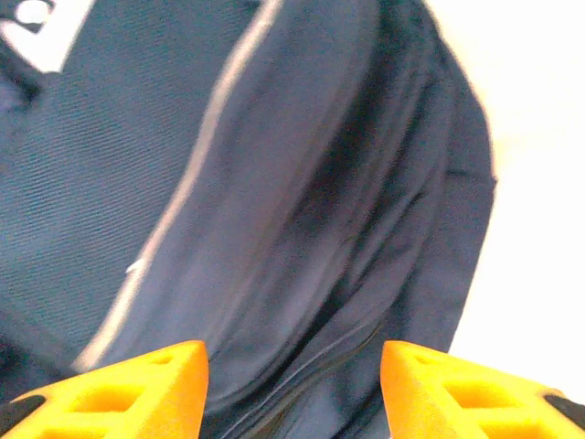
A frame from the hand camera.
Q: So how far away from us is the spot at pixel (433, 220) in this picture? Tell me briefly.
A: Maybe 0.202 meters.
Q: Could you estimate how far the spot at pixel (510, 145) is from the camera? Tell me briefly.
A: 0.200 meters from the camera.
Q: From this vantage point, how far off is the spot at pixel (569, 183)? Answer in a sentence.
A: I'd estimate 0.191 meters.
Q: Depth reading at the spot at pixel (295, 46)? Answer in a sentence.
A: It's 0.161 meters away.
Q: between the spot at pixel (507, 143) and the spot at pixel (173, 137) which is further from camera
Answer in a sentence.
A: The spot at pixel (507, 143) is the more distant one.
